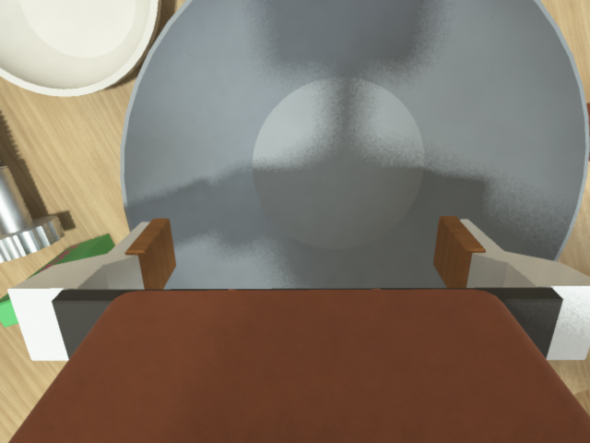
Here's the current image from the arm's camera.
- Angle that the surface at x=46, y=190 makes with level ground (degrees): 0
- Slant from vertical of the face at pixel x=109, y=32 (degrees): 90
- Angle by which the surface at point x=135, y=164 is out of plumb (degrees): 23
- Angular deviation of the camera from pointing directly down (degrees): 18
